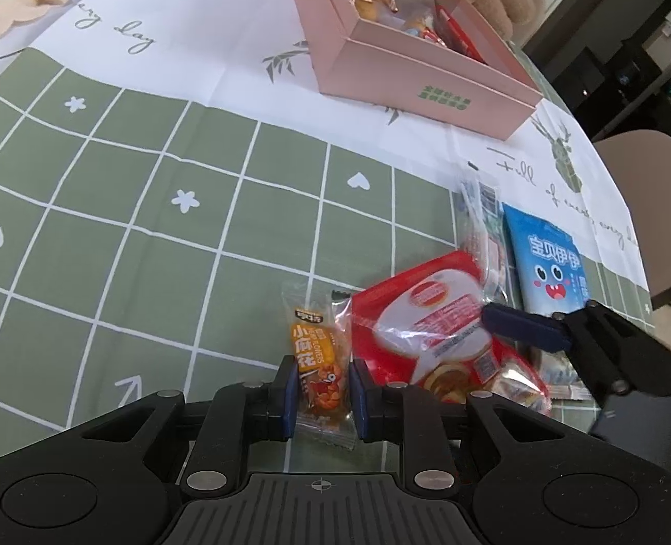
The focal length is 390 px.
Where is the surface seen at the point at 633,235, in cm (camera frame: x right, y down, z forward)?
(39.0, -4.9, 39.5)

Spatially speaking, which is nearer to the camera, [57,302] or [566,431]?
[566,431]

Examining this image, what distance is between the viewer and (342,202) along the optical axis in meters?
0.22

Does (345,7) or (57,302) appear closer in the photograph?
(57,302)

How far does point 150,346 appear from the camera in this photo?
0.14 m

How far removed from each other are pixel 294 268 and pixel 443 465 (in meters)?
0.14

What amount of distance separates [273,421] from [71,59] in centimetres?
25.1

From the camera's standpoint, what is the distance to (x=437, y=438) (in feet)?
0.25

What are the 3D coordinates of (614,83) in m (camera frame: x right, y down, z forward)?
(1.562, -1.051, 1.548)

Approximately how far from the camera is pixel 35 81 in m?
0.16

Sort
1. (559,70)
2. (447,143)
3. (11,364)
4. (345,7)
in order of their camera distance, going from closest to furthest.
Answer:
(11,364)
(345,7)
(447,143)
(559,70)

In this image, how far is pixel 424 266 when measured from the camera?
206mm

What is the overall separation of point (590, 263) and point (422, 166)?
0.655ft

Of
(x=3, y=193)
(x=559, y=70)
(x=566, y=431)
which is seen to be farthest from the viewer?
(x=559, y=70)

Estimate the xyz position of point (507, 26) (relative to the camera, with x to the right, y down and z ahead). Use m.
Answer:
(0.262, -0.371, 0.457)

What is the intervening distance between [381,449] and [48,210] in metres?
0.19

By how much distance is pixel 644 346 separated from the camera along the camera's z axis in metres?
0.15

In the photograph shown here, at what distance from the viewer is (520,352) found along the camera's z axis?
20.4 centimetres

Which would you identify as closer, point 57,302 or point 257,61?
point 57,302

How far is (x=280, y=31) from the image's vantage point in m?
0.28

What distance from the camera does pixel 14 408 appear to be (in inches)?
4.27

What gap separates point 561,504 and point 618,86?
7.926 feet

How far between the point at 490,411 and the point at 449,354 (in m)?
0.10
